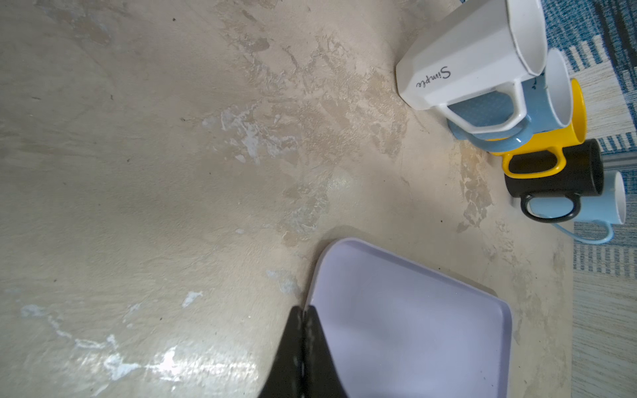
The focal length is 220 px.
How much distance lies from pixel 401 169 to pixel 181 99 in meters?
0.228

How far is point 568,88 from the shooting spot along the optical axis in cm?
25.5

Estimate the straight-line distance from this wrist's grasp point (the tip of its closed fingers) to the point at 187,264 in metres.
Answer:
0.098

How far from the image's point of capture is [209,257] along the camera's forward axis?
0.514 feet

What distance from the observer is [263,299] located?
0.567ft

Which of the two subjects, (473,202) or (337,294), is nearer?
(337,294)

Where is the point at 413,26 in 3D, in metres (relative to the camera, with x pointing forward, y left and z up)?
(0.293, -0.140, 0.206)

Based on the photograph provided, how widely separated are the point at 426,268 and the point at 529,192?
0.281 meters

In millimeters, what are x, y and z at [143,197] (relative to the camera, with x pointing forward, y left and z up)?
(141, 104, -3)

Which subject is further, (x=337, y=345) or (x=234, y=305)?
(x=337, y=345)

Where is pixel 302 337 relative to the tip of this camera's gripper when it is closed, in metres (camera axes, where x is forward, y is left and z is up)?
(-0.012, 0.002, 0.000)

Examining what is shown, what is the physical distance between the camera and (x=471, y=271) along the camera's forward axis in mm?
324

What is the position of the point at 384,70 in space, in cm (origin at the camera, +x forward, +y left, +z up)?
(25.9, -8.9, 13.4)

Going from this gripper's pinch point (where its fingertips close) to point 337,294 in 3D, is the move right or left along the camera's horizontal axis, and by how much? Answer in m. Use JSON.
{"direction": "right", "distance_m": 0.027}

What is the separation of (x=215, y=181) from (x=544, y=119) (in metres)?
0.322

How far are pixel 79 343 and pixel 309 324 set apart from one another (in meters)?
0.135

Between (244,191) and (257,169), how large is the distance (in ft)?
0.065

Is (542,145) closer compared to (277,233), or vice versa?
(277,233)

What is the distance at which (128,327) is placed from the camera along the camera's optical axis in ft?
0.437

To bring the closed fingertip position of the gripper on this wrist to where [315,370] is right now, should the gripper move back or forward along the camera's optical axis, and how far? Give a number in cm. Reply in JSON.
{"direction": "back", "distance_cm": 2.8}

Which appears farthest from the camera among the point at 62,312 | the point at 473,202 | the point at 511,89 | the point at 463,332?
the point at 473,202

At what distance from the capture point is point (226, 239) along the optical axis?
0.534 feet

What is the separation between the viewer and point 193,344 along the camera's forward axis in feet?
0.487

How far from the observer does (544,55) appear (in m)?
0.197

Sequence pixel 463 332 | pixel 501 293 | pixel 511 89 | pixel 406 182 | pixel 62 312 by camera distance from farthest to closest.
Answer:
pixel 501 293
pixel 463 332
pixel 406 182
pixel 511 89
pixel 62 312

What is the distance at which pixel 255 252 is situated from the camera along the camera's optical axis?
0.172 meters

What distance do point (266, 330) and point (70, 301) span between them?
0.119 meters
